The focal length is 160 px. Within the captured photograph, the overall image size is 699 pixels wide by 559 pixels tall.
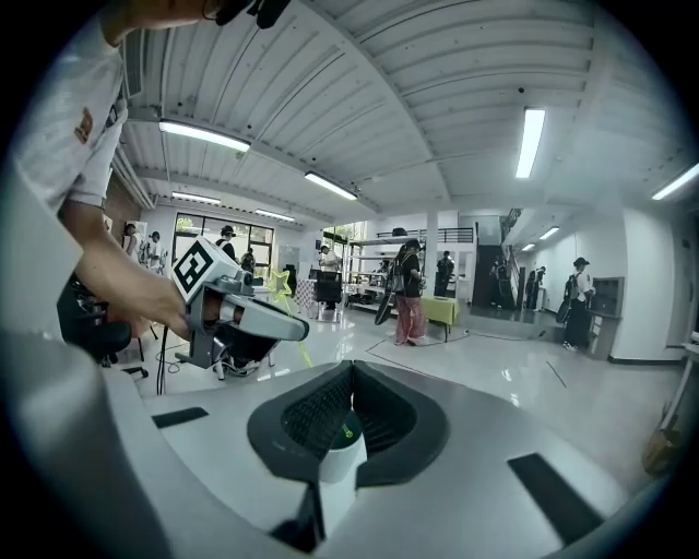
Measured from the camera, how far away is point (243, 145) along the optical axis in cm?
151.2

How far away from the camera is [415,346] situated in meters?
2.396

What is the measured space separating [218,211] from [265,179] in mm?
2515

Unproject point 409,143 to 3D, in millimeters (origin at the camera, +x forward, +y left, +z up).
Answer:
(1892, -812, 1958)

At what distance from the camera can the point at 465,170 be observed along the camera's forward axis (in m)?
2.238

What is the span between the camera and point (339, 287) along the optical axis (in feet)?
10.080

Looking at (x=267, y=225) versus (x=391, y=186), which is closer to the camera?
(x=391, y=186)

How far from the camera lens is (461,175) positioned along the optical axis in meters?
2.386

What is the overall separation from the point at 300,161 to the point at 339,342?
10.196 ft

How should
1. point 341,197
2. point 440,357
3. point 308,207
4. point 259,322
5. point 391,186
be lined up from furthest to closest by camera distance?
point 308,207 → point 341,197 → point 391,186 → point 440,357 → point 259,322

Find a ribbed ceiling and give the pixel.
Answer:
[437, 78]

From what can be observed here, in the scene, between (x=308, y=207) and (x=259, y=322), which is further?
(x=308, y=207)

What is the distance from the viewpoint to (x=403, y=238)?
3476 mm

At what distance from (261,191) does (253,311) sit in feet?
14.850

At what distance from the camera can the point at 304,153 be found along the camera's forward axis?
7.381 ft

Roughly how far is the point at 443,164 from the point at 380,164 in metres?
1.081

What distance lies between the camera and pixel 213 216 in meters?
4.143

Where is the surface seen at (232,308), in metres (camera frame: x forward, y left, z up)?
(0.174, 0.147, -0.035)
